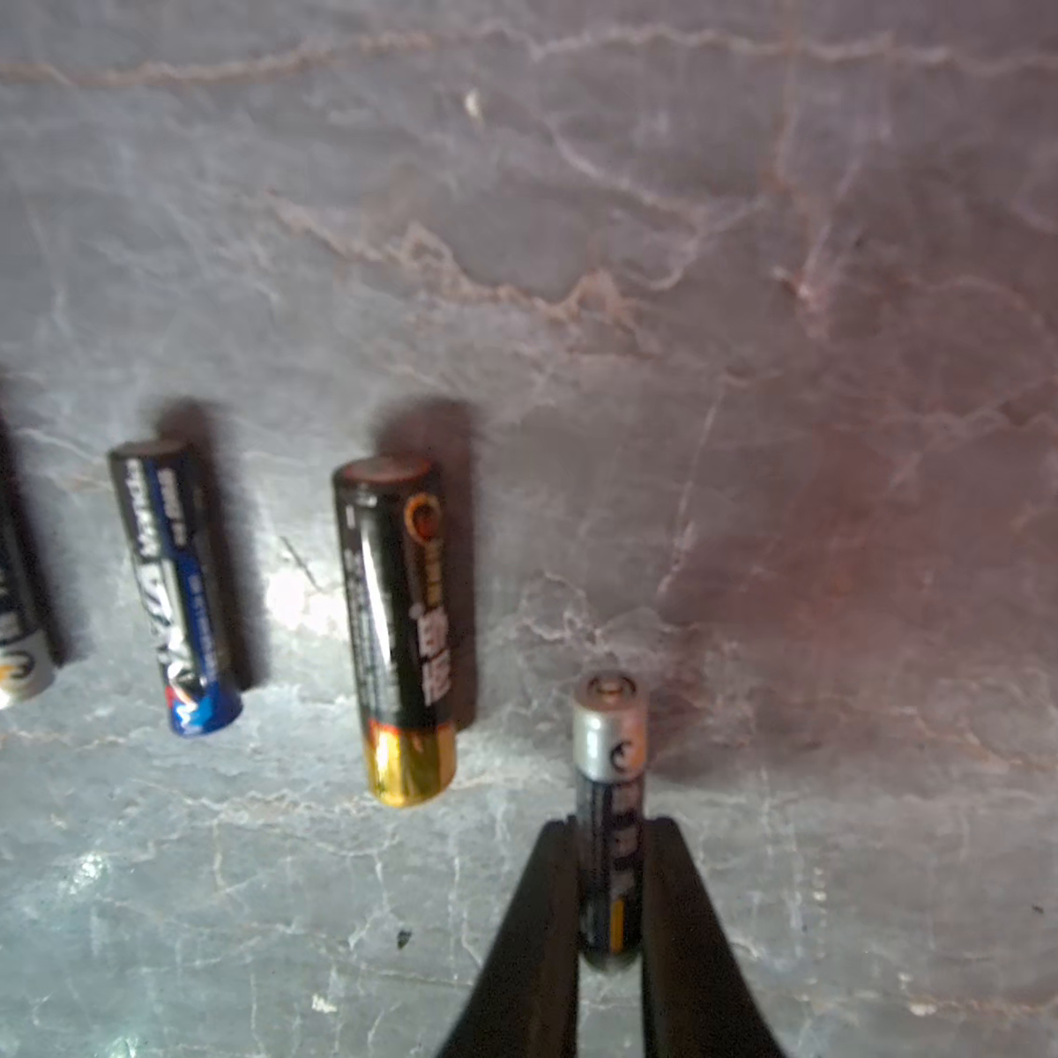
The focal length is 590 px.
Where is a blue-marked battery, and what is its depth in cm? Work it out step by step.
Pixel: (152, 468)
Edge pixels: (149, 441), (213, 731)
Size in pixels = √((213 − 149)² + (731 − 441)²) = 297 px
Real size ≈ 4.2 cm
Distance from the camera = focal length × real size / size in pixels = 590 × 4.2 / 297 = 8.3 cm
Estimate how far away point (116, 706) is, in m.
0.101
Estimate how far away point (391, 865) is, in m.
0.114
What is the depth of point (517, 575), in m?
0.094
